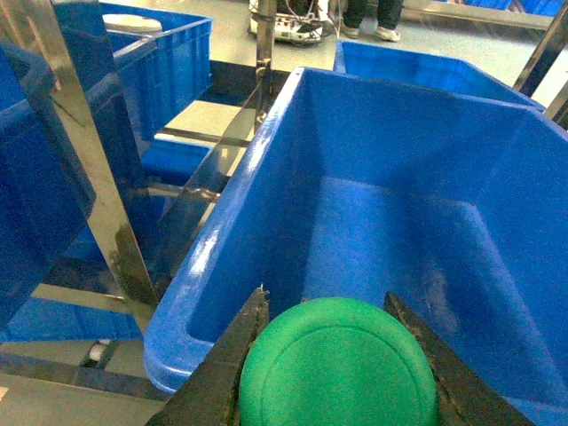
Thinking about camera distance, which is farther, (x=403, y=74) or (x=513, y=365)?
(x=403, y=74)

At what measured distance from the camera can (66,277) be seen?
0.38 meters

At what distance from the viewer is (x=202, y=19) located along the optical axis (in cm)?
85.6

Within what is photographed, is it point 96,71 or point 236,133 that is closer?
point 96,71

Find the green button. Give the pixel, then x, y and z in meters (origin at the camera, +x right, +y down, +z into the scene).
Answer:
(336,369), at (0.009, 0.028, 0.067)

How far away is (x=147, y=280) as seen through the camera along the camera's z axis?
334 millimetres

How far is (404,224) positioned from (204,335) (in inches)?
16.51

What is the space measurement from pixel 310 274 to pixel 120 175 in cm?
25.4

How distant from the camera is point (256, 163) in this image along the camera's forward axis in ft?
0.90

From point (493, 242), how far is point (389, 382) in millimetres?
535

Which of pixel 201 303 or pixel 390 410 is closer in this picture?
pixel 390 410

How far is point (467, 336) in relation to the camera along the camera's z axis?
391mm

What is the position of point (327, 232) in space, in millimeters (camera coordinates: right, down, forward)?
(53, 17, 502)

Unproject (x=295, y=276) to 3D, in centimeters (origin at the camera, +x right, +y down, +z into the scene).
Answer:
(0.7, 6.8, 43.1)

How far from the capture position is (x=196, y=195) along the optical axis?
1.613 feet

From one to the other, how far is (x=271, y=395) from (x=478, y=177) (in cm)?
60.4

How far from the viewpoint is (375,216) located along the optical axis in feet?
1.78

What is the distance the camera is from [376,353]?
6.8 centimetres
